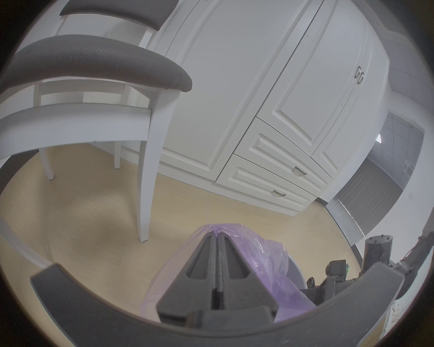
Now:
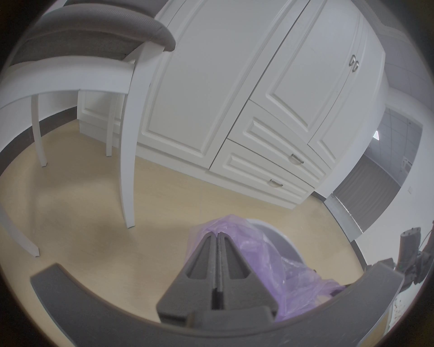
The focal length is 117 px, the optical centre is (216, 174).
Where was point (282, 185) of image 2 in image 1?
[285, 195]
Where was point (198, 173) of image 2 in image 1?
[204, 184]
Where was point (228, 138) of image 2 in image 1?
[234, 153]
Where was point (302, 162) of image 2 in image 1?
[305, 174]
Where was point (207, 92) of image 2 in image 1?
[215, 109]
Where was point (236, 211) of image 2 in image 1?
[240, 221]
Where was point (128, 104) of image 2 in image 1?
[148, 149]
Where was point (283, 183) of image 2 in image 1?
[286, 193]
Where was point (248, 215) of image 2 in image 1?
[252, 225]
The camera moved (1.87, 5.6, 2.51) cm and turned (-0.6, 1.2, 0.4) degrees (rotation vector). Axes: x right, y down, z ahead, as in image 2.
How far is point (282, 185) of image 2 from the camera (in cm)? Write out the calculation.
Same point in image 1: (285, 195)
Lens distortion: too large to triangulate
Estimated depth ≈ 66.0 cm
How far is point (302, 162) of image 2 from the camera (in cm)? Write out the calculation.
Same point in image 1: (305, 174)
Lens distortion: too large to triangulate
Estimated depth ≈ 56.6 cm
